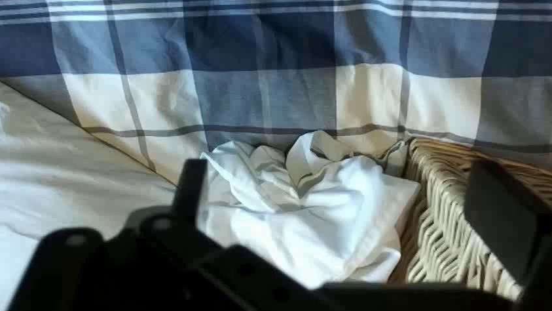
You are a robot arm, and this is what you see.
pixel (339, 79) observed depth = 20.2 inches
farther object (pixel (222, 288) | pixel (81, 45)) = pixel (81, 45)
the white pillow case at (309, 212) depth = 20.2 inches
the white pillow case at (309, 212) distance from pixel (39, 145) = 12.5 inches
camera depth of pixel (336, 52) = 19.7 inches
